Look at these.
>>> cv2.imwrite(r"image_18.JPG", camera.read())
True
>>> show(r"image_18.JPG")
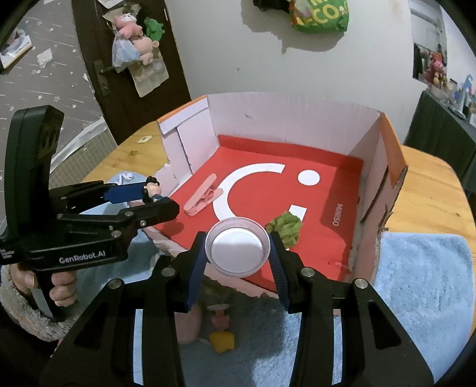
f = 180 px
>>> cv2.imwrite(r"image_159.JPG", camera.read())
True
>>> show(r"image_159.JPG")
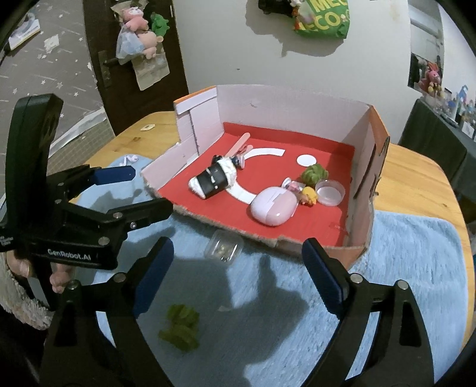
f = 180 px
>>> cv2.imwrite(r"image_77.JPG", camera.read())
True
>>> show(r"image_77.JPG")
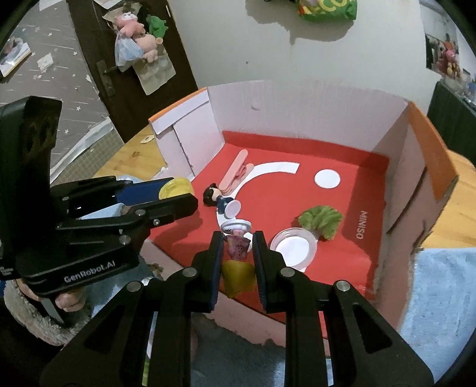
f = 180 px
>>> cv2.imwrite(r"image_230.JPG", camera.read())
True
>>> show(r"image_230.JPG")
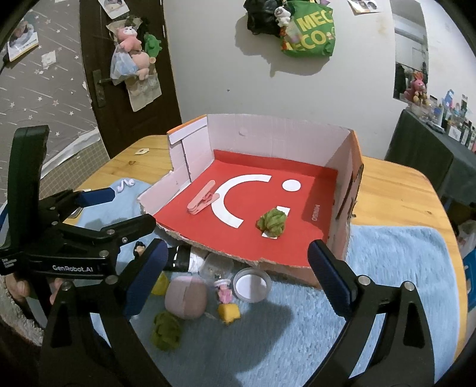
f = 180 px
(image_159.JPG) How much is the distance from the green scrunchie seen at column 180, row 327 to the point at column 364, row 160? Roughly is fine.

29 cm

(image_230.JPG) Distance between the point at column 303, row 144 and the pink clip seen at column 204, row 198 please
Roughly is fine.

19 cm

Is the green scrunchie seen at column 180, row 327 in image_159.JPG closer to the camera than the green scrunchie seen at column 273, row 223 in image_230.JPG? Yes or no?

yes

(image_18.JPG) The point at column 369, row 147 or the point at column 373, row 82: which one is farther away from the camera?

the point at column 373, row 82

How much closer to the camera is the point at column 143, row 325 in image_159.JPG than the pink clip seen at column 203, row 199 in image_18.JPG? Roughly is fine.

11 cm

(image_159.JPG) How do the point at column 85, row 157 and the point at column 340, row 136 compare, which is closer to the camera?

the point at column 340, row 136

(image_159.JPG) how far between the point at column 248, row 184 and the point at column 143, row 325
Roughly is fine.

22 cm

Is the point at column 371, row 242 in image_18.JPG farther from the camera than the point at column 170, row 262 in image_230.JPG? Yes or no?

no

